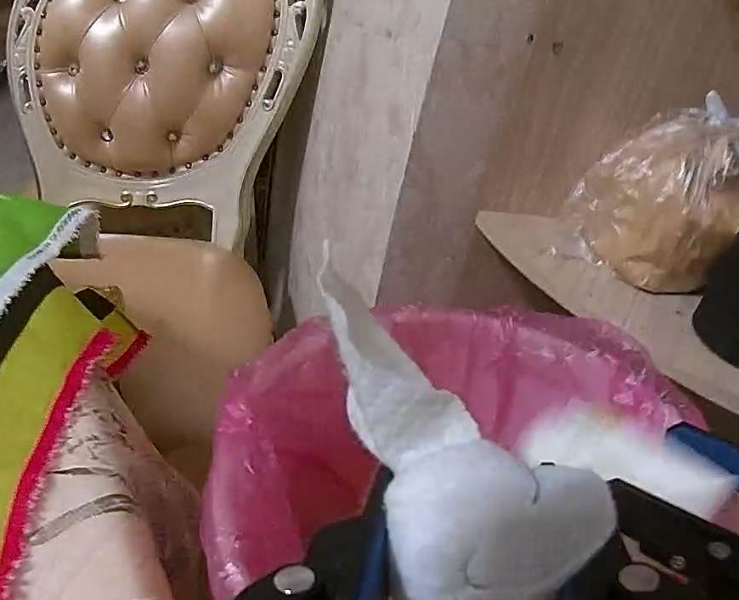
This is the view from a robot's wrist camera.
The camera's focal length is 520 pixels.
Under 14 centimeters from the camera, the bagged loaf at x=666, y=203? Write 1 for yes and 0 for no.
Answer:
0
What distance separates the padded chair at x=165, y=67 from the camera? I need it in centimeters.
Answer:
It's 72.1 centimeters away.
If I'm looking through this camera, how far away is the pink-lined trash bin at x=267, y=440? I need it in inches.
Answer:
That's 7.9 inches.
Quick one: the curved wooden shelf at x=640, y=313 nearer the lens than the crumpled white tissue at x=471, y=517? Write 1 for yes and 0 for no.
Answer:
0
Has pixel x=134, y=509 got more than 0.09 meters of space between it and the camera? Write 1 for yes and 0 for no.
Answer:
1
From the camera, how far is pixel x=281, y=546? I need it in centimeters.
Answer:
16.9 centimeters or so.
